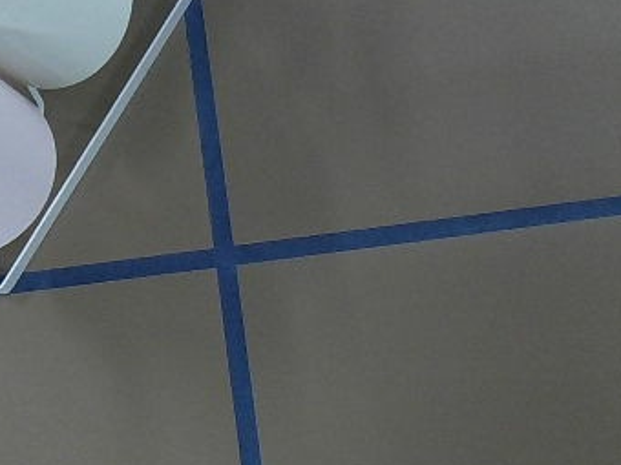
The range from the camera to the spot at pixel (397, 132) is 17.3 inches.
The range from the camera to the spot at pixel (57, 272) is 16.3 inches.
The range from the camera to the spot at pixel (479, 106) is 17.5 inches.
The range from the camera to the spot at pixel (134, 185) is 16.7 inches.
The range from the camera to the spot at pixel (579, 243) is 17.1 inches.
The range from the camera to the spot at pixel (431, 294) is 16.7 inches.
